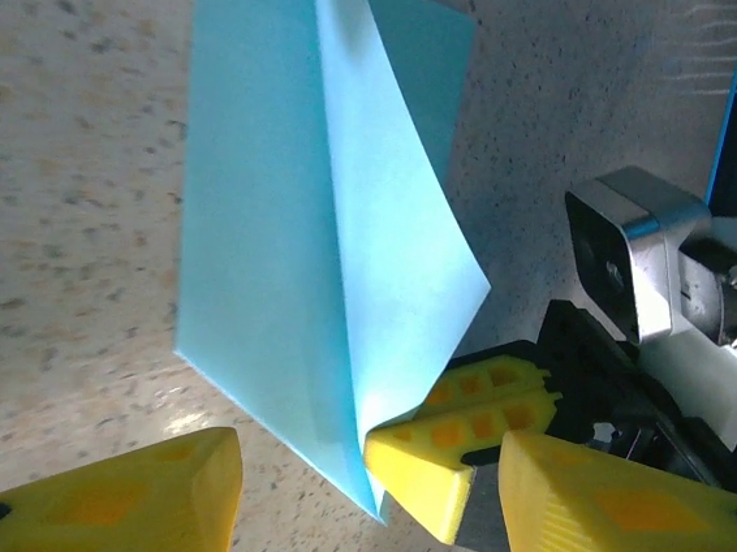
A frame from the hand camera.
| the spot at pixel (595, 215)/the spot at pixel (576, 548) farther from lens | The spot at pixel (595, 215) |
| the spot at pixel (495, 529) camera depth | 16.0 cm |
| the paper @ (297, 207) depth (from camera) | 14.1 cm |
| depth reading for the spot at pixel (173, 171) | 11.3 cm |
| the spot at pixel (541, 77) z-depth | 22.6 cm |
